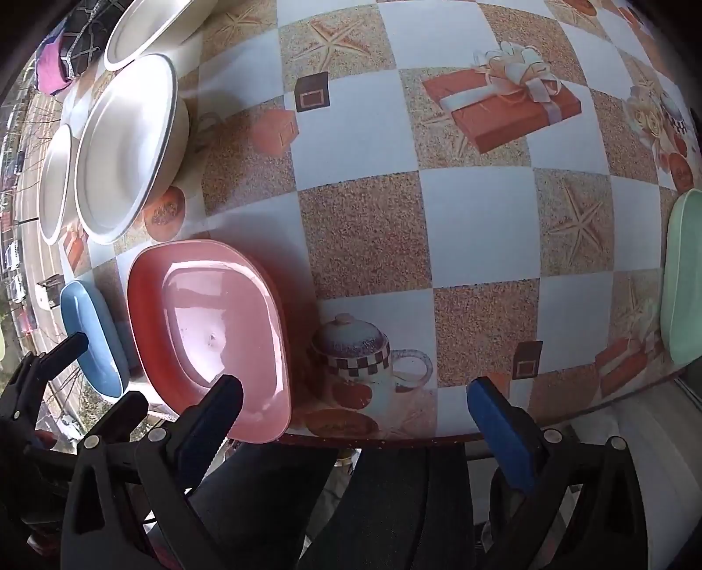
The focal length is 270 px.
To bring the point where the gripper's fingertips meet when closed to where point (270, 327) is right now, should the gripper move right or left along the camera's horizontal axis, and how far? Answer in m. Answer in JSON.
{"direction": "left", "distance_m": 0.100}

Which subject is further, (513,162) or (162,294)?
(162,294)

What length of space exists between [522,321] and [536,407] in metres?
0.139

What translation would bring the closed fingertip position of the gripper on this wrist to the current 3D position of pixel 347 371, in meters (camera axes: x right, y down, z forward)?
(-0.008, 0.050, 0.186)

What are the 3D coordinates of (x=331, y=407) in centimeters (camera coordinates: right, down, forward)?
(-2.9, 14.4, 33.8)

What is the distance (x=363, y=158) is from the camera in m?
0.239

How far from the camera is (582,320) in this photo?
24.3 cm

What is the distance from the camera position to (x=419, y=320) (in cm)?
28.1

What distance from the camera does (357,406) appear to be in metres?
0.329

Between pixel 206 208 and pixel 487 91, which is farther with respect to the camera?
pixel 206 208

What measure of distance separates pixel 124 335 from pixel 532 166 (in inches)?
26.36

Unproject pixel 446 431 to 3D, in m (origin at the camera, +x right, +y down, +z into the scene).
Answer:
(0.125, 0.180, 0.322)

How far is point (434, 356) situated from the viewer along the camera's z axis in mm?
291

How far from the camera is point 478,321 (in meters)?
0.270

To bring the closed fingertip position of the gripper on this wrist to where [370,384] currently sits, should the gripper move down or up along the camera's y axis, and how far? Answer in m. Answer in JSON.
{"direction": "down", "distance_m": 0.067}

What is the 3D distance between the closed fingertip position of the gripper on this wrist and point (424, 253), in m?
0.167

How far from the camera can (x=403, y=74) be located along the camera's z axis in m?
0.200

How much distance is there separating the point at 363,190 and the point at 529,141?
0.183 m

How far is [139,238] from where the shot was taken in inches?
12.19

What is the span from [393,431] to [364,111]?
381mm

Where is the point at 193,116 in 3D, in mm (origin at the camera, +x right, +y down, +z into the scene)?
(-200, -227, 241)

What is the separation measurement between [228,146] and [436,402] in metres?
0.390

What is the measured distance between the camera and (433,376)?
0.979 ft

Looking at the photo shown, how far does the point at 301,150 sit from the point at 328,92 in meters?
0.070
